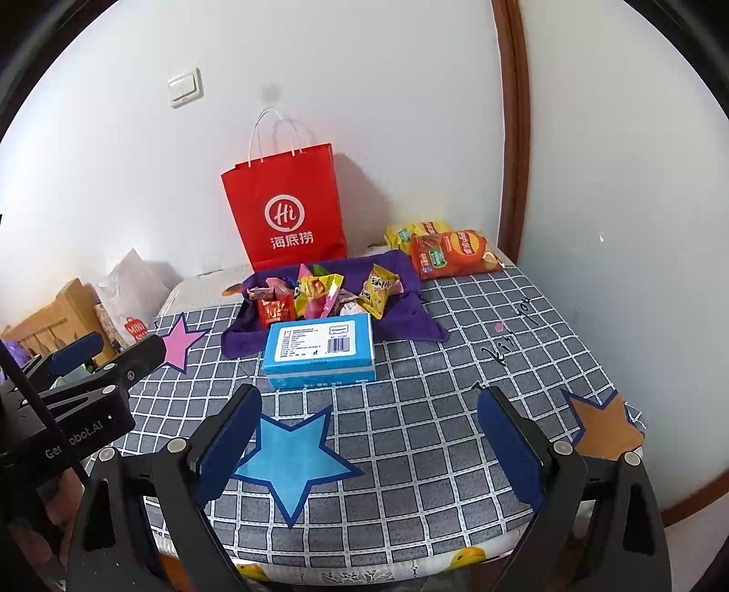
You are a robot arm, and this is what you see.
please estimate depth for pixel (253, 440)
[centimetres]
32.4 cm

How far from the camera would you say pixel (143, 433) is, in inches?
12.5 in

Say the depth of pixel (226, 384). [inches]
15.9 in

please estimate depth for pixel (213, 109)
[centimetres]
44.8 cm

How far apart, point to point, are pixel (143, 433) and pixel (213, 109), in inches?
26.9 in

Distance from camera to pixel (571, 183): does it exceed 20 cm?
Yes

